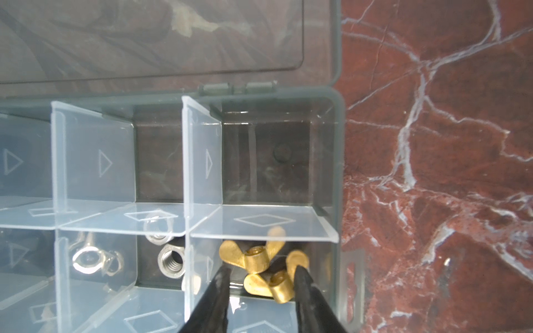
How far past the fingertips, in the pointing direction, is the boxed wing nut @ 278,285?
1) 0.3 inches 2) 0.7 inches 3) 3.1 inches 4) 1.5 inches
2
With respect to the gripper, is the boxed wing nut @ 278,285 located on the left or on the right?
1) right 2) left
1
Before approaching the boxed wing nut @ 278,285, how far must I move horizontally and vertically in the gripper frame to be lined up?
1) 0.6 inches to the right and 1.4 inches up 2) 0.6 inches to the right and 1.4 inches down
2
